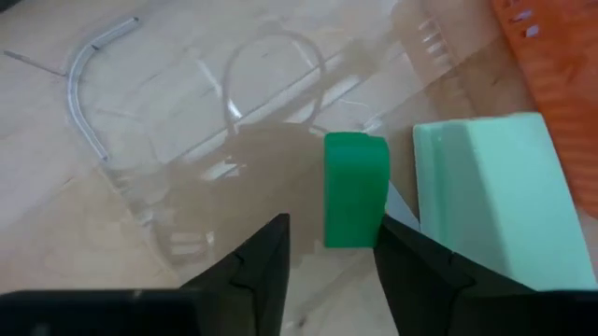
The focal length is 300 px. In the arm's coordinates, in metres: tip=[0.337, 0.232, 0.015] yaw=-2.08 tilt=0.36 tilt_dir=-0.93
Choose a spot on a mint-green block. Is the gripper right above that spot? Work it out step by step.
Mint-green block: at (495, 201)
Where the gripper would land: (329, 224)
Gap right in the picture ~ 0.044 m
Gap up in the picture ~ 0.011 m
Picture right, in the arm's axes = (cos(yaw), sin(yaw)) = (cos(-2.08), sin(-2.08)) = (-0.487, -0.873)
Picture up, in the arm's axes = (-sin(yaw), cos(yaw)) = (0.873, -0.487)
Move = gap right * picture right + gap up * picture up = 0.044 * (-0.487, -0.873) + 0.011 * (0.873, -0.487) = (-0.012, -0.044) m
New position = tip + move = (0.337, 0.232) + (-0.012, -0.044) = (0.325, 0.188) m
Distance to move = sqrt((-0.012)**2 + (-0.044)**2) = 0.046 m
Lined up (within 0.02 m)? 0.046 >= 0.02, so no
